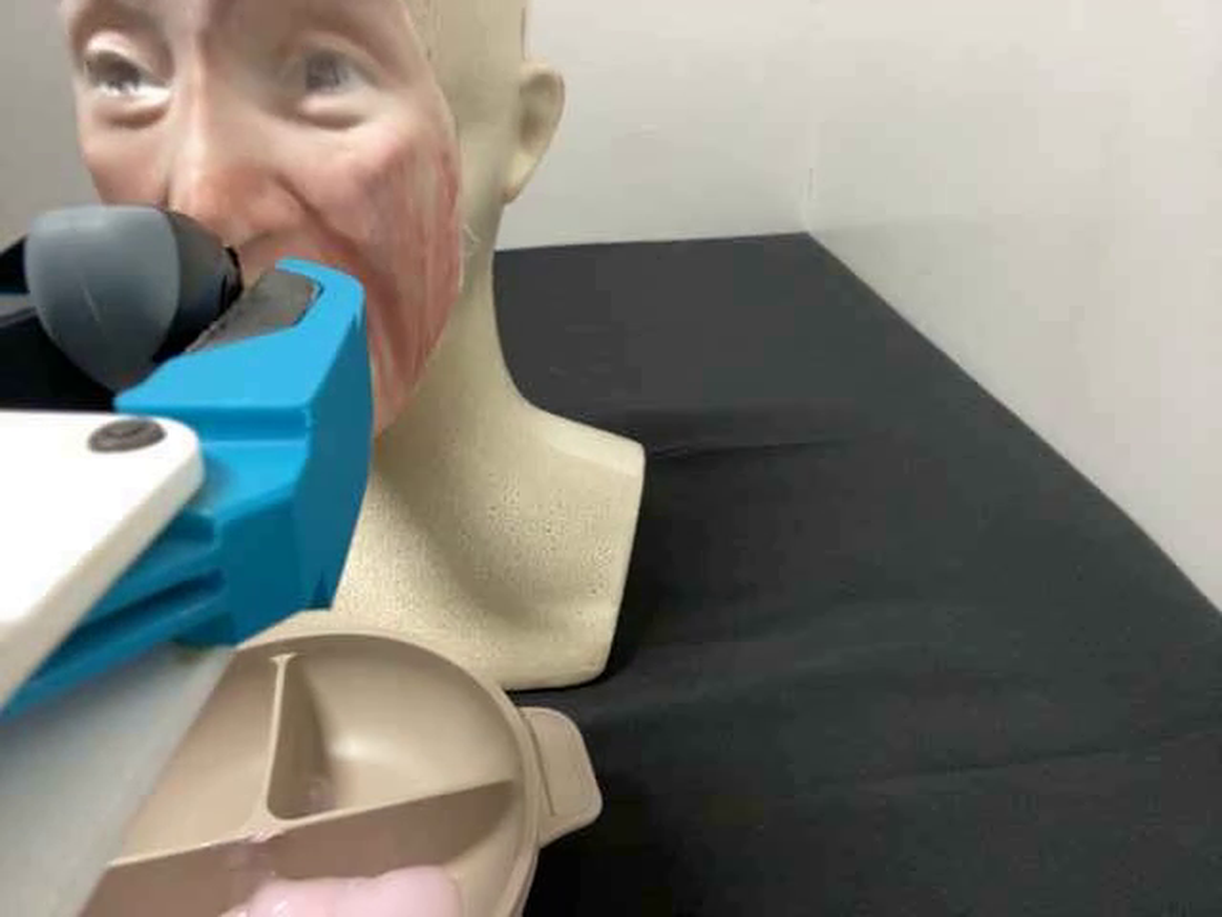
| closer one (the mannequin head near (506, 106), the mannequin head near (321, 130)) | mannequin head near (321, 130) |
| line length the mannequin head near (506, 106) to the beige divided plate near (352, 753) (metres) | 0.250 |
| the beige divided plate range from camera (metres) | 0.316 |
